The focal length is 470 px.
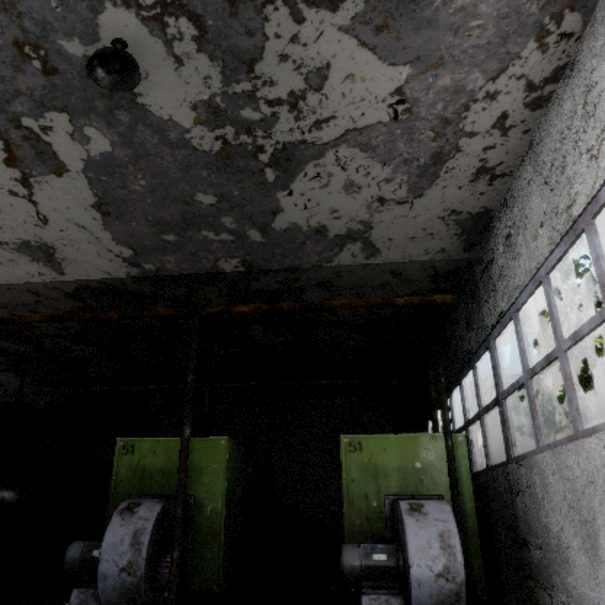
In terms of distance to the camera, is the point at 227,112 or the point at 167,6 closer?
the point at 167,6

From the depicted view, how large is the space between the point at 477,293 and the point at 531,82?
14.9 feet

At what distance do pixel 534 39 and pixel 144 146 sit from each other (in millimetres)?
5314

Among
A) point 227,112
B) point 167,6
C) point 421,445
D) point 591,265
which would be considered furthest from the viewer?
point 591,265

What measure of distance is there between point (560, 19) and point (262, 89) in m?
3.51

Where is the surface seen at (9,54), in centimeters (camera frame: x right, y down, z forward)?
(-357, -298, 582)

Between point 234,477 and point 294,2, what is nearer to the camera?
point 294,2

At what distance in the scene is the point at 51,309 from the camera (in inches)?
482

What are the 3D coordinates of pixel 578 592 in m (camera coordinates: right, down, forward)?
(3.54, 3.74, 5.80)

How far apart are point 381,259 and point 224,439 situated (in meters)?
5.07

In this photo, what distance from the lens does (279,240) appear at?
9.50m

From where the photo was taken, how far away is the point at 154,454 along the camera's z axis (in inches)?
307

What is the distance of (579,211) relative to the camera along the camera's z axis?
5843 mm

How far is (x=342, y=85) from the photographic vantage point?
20.7 ft

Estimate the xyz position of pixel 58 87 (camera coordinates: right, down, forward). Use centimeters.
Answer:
(-320, -278, 625)

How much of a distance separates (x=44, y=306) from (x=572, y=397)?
472 inches

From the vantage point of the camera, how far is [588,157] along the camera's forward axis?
566 centimetres

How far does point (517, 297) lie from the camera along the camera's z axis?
785 centimetres

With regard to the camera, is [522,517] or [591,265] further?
[591,265]

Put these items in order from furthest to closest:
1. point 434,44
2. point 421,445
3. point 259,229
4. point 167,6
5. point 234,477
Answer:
point 259,229 > point 234,477 > point 421,445 > point 434,44 > point 167,6

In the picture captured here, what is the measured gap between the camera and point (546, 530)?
22.1 ft

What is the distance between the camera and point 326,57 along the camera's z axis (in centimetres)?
597

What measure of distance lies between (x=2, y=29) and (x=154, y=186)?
9.47ft
